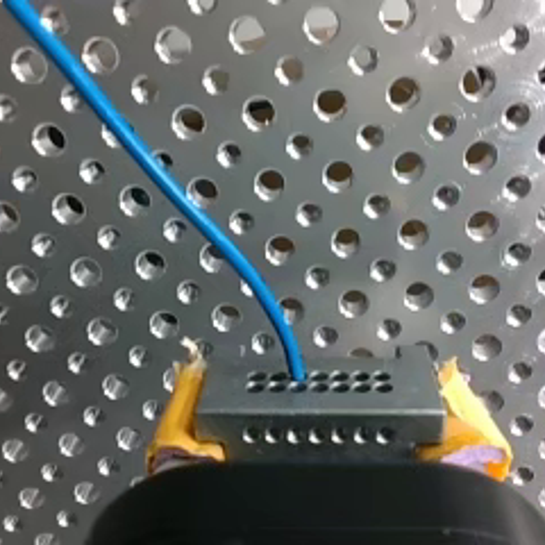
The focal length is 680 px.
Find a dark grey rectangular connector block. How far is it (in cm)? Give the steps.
Location: (364, 412)
Endpoints: (197, 418), (440, 400)
Size in the image = √((440 - 197)² + (418 - 400)²) = 244 px
True size ≈ 4.0 cm
Distance from the camera = focal length × true size / size in the image = 680 × 4.0 / 244 = 11.1 cm
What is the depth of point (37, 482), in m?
0.240
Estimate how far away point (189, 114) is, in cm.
19.4
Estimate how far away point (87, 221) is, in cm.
20.3
